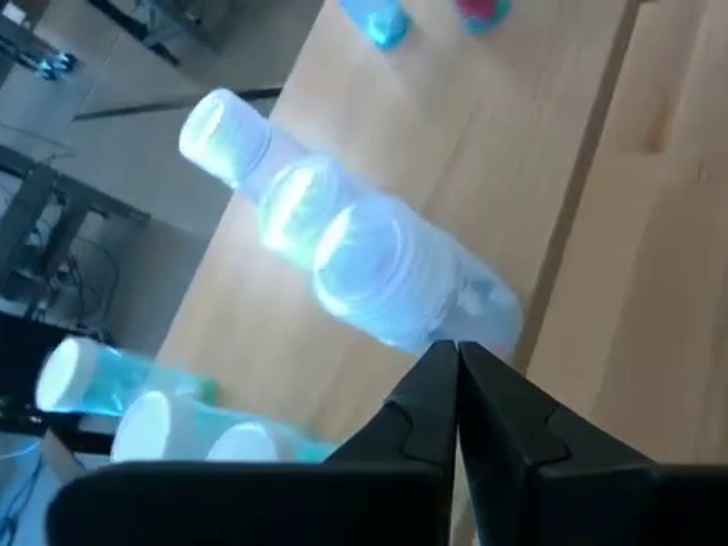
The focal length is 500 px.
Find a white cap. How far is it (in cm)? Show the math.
Location: (68, 369)
Edges: (55, 410), (79, 338)
Size in pixels = √((79 − 55)² + (410 − 338)²) = 76 px
Real size ≈ 2.7 cm
Depth = focal length × real size / size in pixels = 500 × 2.7 / 76 = 17.8 cm
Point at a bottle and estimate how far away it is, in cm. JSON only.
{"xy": [404, 285], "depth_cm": 11.0}
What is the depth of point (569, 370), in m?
0.285
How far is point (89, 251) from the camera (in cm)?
283.8
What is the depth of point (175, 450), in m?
0.135
